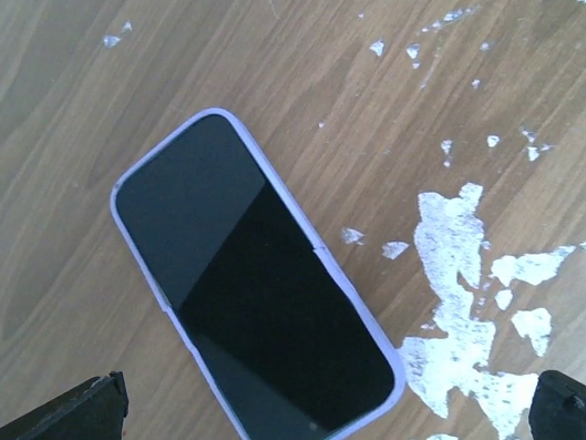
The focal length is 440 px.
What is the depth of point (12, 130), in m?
0.237
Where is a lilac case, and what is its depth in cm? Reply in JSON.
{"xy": [256, 289], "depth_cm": 18.6}
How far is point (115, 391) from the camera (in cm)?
9.2
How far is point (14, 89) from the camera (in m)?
0.237
